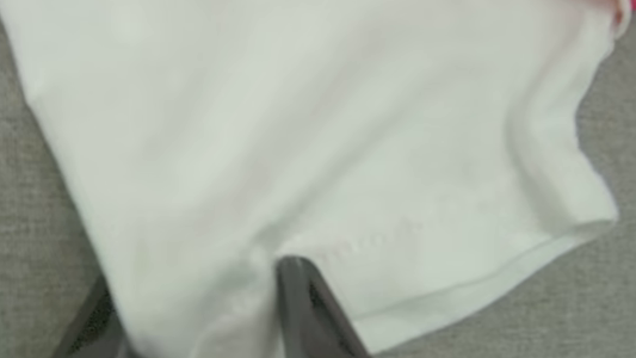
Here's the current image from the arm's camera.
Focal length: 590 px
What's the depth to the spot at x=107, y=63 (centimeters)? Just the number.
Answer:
10.5
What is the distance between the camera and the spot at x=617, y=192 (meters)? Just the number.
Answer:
0.170
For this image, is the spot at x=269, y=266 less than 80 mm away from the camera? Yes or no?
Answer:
no
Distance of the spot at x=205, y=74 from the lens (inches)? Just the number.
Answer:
4.5
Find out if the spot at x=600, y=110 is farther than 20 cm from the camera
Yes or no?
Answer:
no
